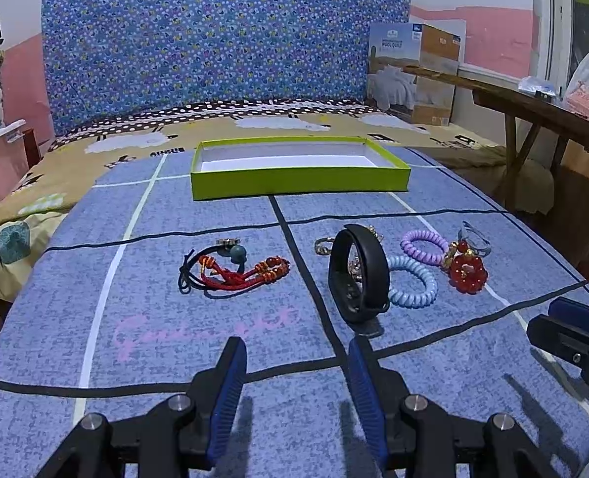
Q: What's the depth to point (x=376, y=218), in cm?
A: 31.7 centimeters from the camera.
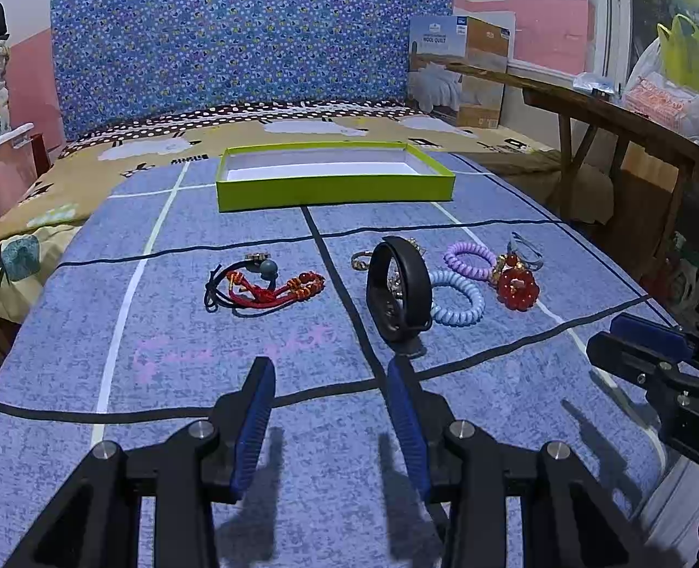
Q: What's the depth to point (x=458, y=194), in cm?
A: 42.2 centimeters from the camera.
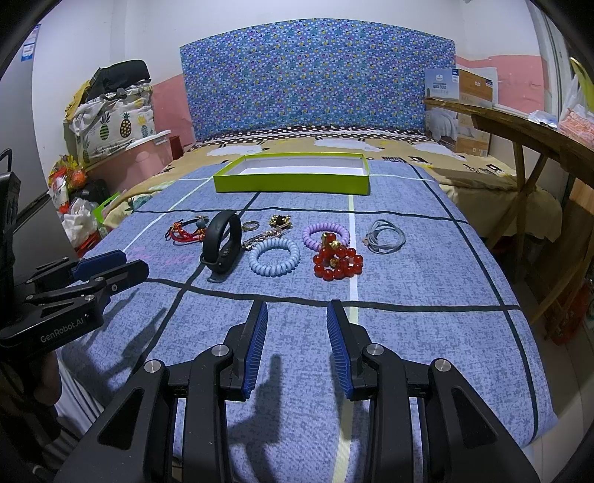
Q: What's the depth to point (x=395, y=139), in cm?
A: 115.4 centimeters from the camera.
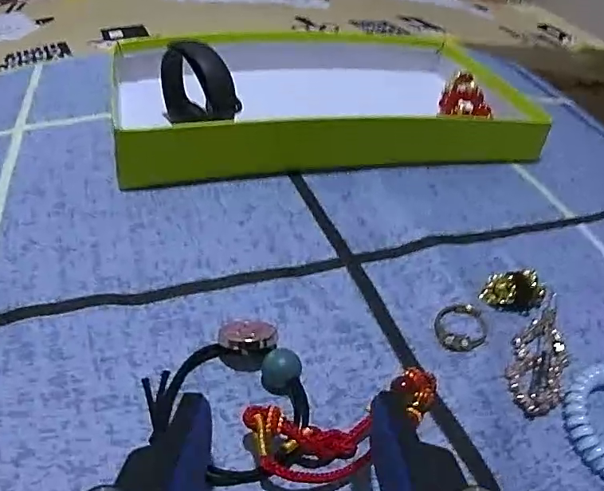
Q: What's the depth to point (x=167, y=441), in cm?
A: 9.3 centimeters from the camera.
